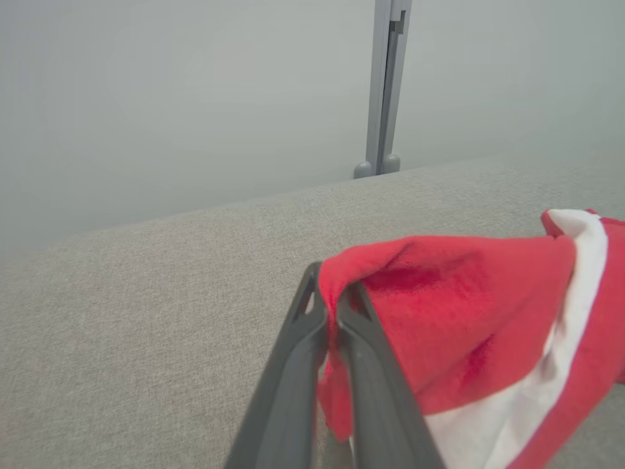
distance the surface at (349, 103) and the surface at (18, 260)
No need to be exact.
about 53 cm
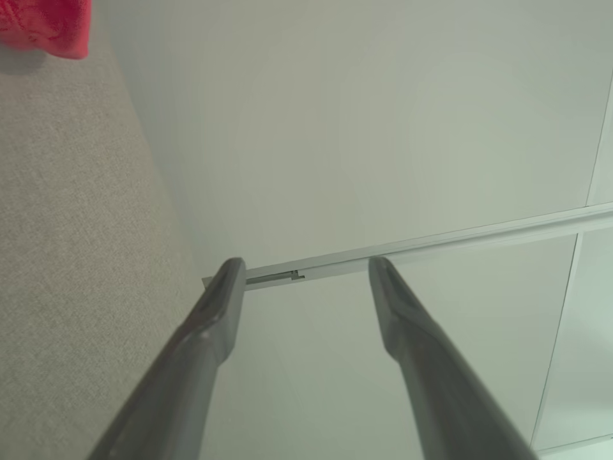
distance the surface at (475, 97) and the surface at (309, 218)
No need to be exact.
about 45 cm
